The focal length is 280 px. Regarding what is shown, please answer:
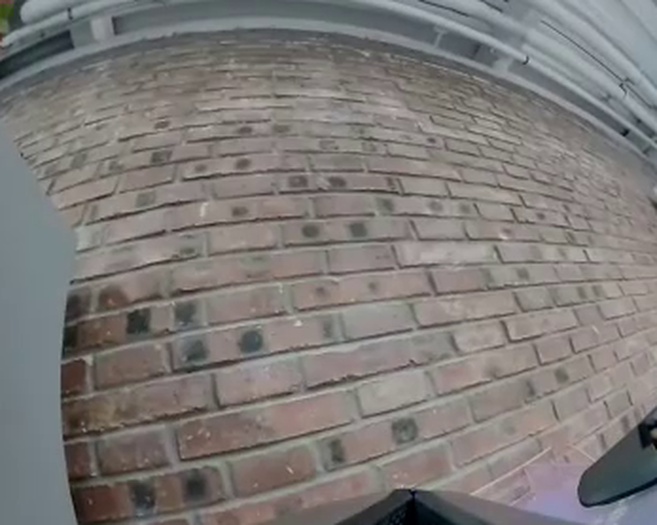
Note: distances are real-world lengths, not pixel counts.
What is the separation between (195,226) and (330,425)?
387 mm

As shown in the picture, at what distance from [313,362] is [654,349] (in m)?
0.99

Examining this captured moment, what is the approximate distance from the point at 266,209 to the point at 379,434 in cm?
41.8

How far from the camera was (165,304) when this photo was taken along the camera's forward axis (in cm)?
42.5

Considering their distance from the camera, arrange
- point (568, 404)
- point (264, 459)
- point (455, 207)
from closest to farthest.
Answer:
point (264, 459) < point (568, 404) < point (455, 207)

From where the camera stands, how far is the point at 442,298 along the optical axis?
0.47m

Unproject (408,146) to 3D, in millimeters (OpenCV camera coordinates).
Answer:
(181, -292, 702)

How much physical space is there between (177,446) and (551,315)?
2.348 ft

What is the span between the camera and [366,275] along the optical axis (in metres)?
0.48

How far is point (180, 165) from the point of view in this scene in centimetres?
58.1

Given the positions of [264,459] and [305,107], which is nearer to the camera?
[264,459]

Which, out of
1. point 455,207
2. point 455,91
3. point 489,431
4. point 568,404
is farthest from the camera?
point 455,91

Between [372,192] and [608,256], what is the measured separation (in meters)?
0.78

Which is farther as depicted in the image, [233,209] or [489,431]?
[233,209]

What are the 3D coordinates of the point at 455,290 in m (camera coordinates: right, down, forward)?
(0.226, 0.044, 0.484)

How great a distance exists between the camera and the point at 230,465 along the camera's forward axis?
31.0cm

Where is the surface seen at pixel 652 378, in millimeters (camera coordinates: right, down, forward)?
(888, 261, 420)

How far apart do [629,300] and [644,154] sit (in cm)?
237.9

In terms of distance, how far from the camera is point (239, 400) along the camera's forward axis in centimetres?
35.7

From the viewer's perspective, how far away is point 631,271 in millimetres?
636

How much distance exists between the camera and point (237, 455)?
31.8 centimetres

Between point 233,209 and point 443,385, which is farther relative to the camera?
point 233,209

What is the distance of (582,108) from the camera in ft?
4.44
